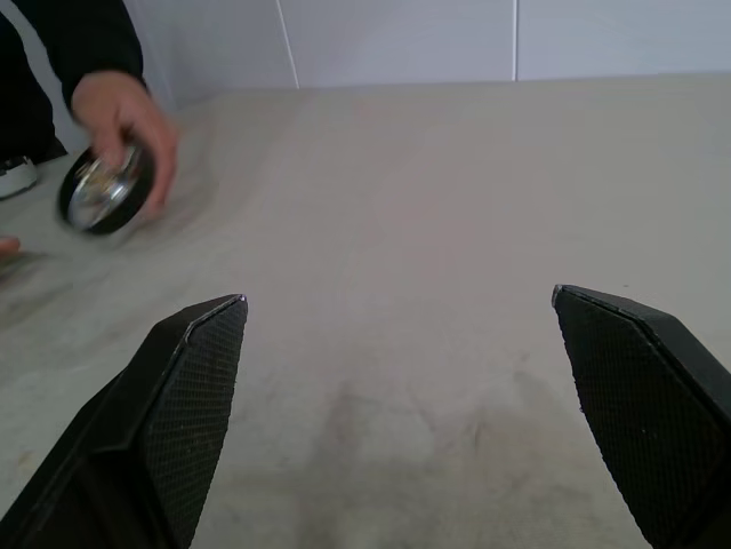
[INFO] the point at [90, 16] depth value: 18 in
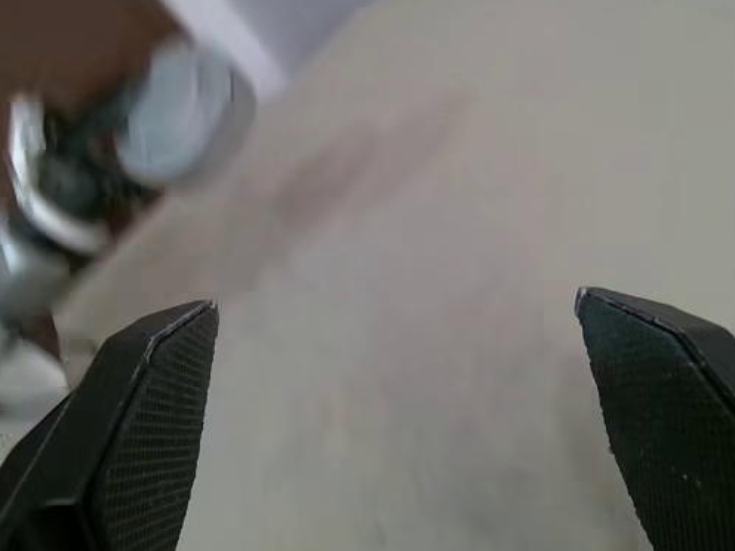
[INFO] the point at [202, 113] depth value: 12 in
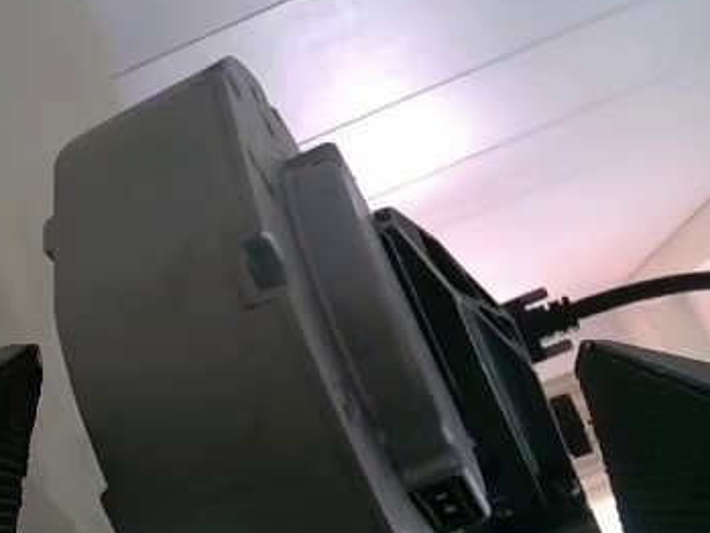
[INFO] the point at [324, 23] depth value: 35 in
